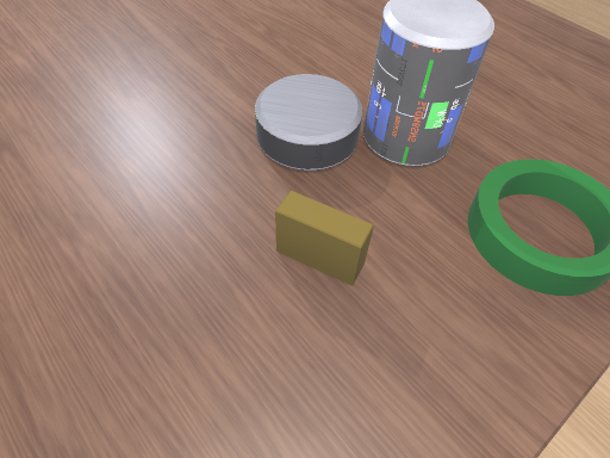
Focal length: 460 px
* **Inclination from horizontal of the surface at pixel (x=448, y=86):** 90 degrees
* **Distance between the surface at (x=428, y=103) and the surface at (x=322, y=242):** 13 centimeters
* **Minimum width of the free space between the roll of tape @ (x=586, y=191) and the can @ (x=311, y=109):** 10 centimeters
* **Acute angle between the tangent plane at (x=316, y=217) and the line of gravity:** 90 degrees
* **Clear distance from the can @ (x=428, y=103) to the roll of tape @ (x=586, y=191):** 4 centimeters
